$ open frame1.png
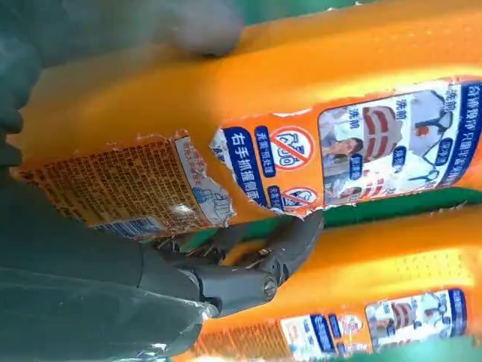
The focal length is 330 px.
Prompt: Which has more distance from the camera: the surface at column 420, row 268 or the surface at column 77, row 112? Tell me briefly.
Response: That's the surface at column 420, row 268.

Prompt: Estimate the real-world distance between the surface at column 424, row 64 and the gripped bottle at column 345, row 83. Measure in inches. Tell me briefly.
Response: I'd say 0.9 in.

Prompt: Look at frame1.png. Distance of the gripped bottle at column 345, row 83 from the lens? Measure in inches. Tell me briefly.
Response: I'd estimate 3.8 in.

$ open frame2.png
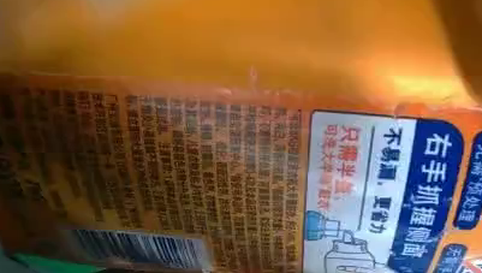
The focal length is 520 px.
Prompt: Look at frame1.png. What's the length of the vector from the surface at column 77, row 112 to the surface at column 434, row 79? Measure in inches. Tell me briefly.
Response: They're about 4.3 in apart.

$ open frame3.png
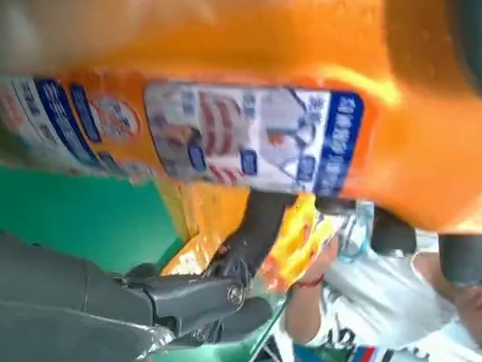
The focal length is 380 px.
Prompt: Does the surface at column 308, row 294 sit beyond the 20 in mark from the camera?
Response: yes

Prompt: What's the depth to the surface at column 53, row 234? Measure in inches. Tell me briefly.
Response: That's 11.3 in.

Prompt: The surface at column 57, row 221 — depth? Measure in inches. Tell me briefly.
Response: 11.3 in or so.

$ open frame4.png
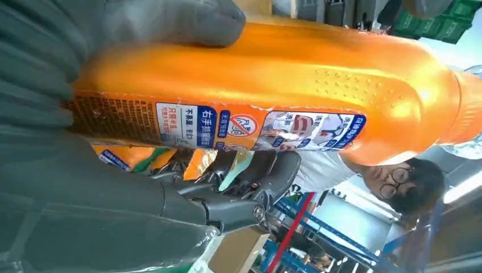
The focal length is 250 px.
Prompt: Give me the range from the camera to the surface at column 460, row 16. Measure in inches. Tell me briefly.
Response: It's about 97.5 in away.

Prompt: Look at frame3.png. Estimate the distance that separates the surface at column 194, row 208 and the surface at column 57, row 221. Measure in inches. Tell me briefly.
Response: Just about 6.8 in.

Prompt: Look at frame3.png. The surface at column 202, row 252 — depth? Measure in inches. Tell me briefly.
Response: It's 18.9 in away.

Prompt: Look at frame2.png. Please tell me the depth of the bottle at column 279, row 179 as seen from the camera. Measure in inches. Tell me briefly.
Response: Depth: 3.8 in.

